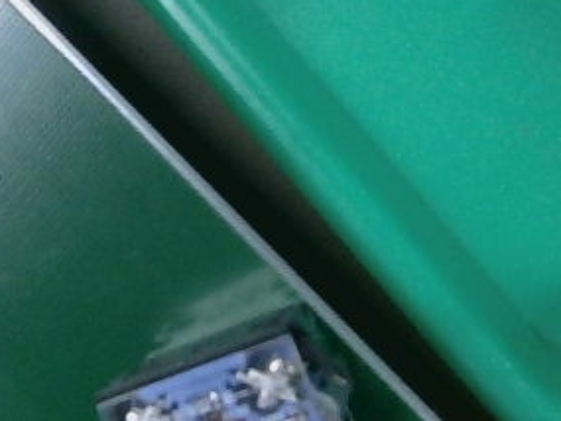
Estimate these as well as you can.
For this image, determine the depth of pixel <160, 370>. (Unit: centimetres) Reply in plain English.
Along the camera's viewing axis, pixel <160, 370> is 15.8 centimetres out.
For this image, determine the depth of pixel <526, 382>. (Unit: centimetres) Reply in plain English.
Along the camera's viewing axis, pixel <526, 382> is 18.6 centimetres out.
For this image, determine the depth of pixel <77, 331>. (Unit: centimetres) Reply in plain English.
Along the camera's viewing axis, pixel <77, 331> is 19.1 centimetres out.
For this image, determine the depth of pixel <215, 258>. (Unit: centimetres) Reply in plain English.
Along the camera's viewing axis, pixel <215, 258> is 18.8 centimetres out.
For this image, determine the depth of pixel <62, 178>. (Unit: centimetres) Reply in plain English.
Along the camera's viewing axis, pixel <62, 178> is 19.1 centimetres out.
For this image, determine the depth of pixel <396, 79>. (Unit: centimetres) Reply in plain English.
Along the camera's viewing axis, pixel <396, 79> is 21.0 centimetres out.
